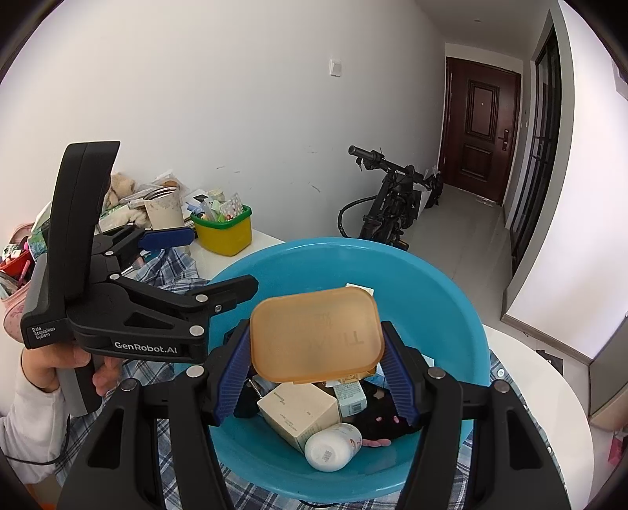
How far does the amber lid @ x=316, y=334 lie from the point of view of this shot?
0.10 metres
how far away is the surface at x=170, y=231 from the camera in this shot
0.19 metres
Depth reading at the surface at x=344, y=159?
1.37 metres
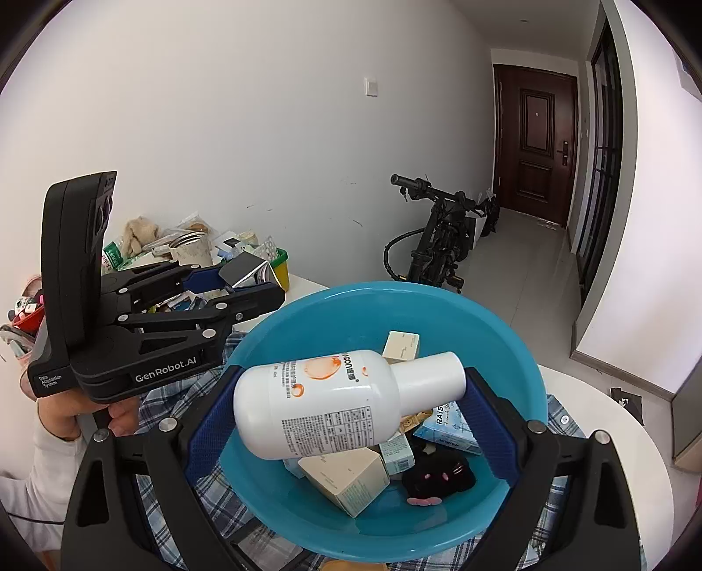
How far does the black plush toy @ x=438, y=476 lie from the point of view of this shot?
0.19 metres
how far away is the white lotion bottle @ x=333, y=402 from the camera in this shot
0.09 metres
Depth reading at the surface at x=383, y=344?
0.40 metres
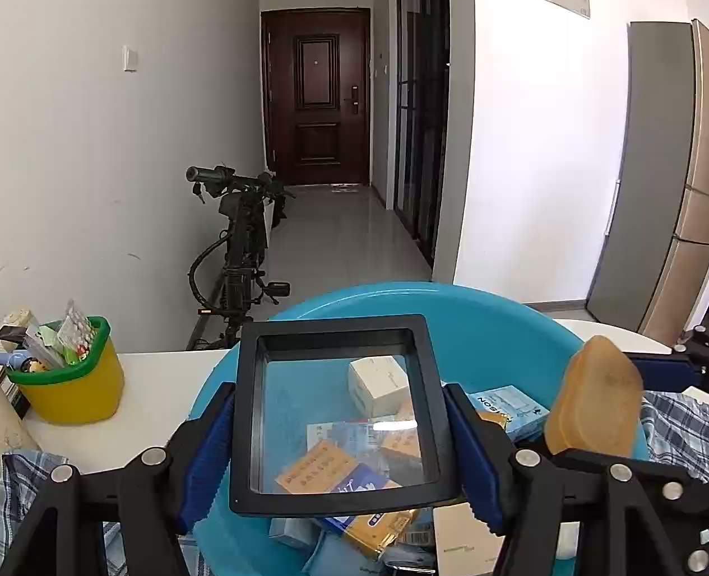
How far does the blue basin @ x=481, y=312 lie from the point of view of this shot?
0.34 metres
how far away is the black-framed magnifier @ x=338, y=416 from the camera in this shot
0.11 metres
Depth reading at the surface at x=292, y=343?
0.13 metres
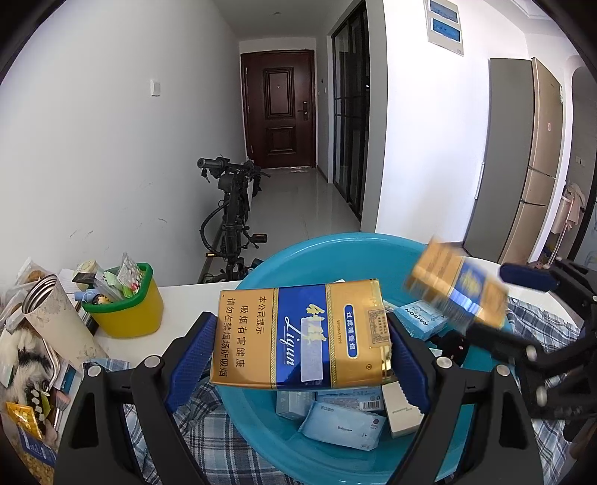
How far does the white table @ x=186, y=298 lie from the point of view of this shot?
0.39 metres
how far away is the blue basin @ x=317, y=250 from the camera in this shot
0.34 metres
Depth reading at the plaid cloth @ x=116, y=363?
0.22 metres
